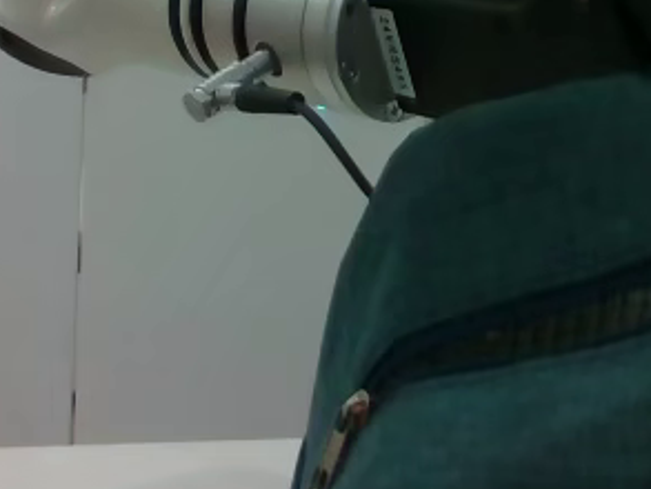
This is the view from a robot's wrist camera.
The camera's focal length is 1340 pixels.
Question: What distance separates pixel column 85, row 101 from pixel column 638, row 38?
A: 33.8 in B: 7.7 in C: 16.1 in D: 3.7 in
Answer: A

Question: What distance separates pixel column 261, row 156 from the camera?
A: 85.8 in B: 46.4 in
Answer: B

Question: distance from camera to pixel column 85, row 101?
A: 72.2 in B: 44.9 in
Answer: B

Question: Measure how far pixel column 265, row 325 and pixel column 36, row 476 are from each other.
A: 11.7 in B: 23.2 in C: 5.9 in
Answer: B

